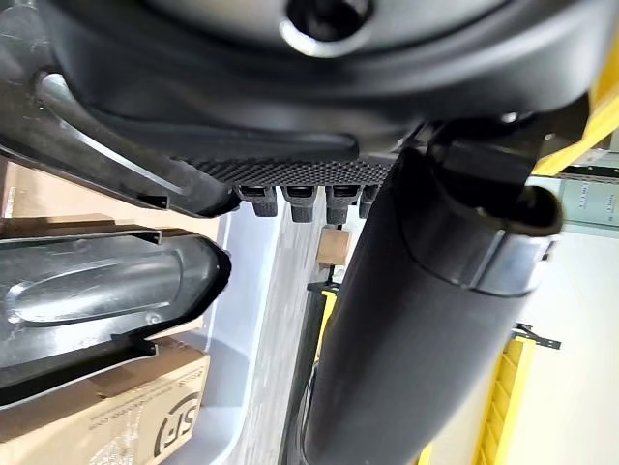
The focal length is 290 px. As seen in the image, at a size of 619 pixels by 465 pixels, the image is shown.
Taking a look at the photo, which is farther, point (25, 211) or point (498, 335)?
point (25, 211)

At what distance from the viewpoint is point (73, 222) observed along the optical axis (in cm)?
28.6

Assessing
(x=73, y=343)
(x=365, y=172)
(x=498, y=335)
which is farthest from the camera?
(x=73, y=343)

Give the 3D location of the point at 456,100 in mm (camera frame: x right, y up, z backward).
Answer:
(21, 23, -47)

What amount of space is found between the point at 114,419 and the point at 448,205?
39.0 centimetres

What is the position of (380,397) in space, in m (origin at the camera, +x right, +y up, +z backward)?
(0.014, -0.037, -0.072)

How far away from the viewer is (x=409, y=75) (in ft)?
0.14

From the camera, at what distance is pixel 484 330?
0.06 m

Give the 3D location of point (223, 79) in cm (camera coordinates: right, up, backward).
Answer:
(-1.6, 2.7, -4.8)

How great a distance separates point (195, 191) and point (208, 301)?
169 millimetres

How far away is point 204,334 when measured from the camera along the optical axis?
503 millimetres

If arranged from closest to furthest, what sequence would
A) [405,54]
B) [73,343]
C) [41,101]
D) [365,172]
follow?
[405,54]
[365,172]
[41,101]
[73,343]

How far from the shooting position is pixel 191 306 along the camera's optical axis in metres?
0.44

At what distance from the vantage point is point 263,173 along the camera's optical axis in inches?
3.89

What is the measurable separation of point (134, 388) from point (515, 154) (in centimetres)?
40.2

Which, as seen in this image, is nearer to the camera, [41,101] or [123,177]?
[41,101]

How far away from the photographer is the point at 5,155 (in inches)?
8.76

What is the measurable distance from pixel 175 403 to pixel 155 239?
0.22 meters

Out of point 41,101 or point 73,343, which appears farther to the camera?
point 73,343

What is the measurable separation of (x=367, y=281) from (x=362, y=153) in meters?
0.03

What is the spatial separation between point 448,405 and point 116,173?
0.35 metres

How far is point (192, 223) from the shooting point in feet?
1.35

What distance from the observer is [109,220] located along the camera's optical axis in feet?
1.04
